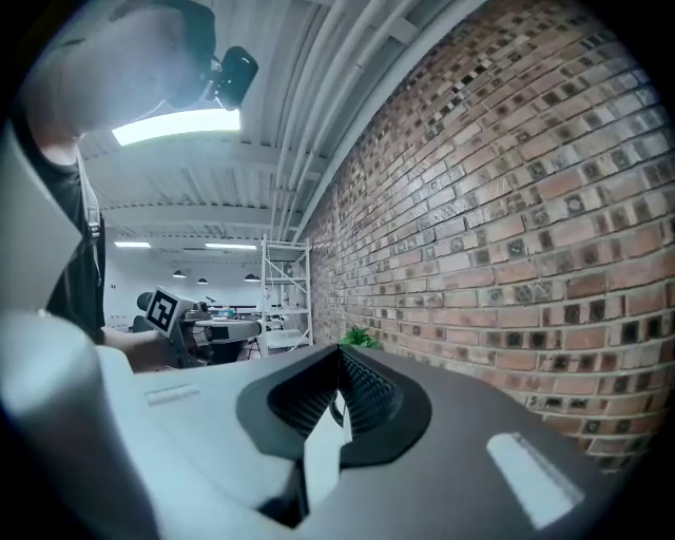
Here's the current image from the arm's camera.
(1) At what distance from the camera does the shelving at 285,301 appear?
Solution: Approx. 203 cm
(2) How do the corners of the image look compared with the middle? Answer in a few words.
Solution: Darkened, almost black
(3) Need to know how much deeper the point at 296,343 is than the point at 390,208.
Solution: Approx. 113 cm
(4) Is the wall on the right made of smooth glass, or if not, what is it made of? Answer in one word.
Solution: Brick
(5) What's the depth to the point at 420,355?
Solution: Approx. 56 cm
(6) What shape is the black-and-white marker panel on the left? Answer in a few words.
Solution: Square, tilted at an angle
